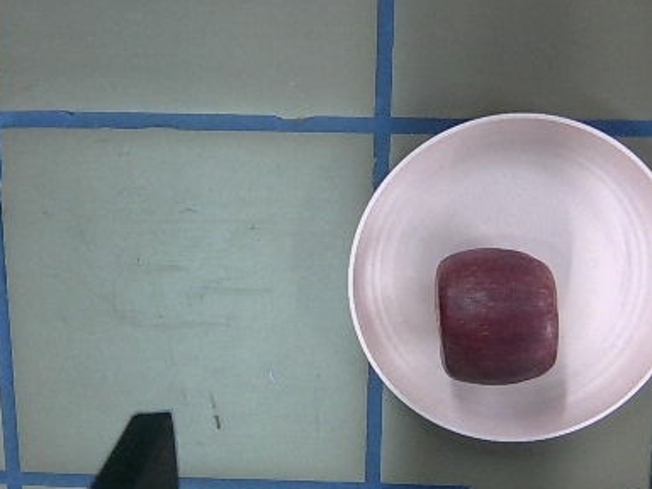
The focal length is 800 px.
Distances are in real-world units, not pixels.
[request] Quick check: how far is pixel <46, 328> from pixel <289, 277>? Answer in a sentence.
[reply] As the crow flies, pixel <46, 328> to pixel <289, 277> is 15.8 cm.
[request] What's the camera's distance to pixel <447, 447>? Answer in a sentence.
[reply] The depth of pixel <447, 447> is 50.8 cm.
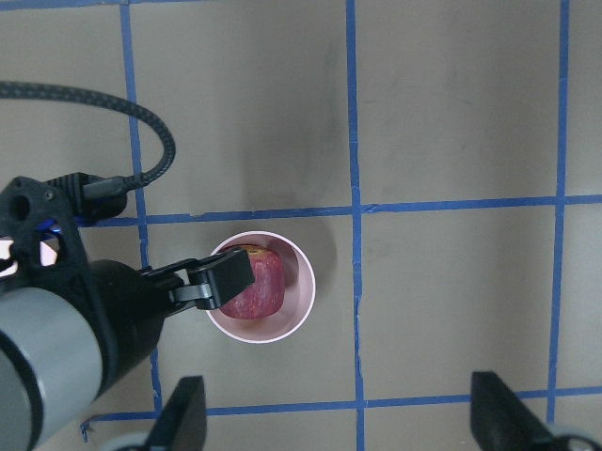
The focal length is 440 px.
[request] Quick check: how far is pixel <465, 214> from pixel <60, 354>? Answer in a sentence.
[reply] As the crow flies, pixel <465, 214> to pixel <60, 354> is 42.8 cm.
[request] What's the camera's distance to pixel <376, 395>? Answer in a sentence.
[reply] The depth of pixel <376, 395> is 52.6 cm.
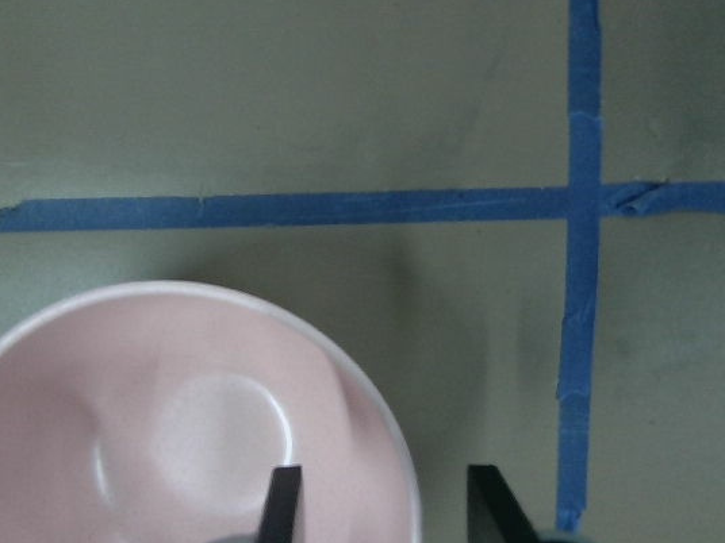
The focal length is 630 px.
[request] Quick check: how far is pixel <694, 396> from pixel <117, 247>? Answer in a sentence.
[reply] As the crow flies, pixel <694, 396> to pixel <117, 247> is 18.9 cm.
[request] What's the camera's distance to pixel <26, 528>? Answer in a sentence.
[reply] The depth of pixel <26, 528> is 16.7 cm.
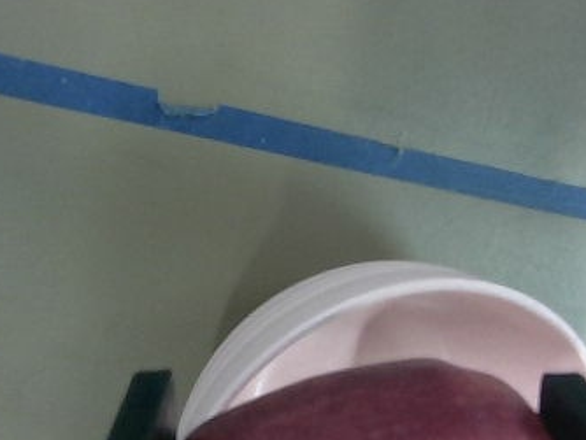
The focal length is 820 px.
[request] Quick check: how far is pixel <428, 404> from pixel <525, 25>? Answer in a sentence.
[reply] As the crow flies, pixel <428, 404> to pixel <525, 25> is 14.0 cm.
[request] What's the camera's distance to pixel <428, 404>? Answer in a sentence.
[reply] The depth of pixel <428, 404> is 13.4 cm.
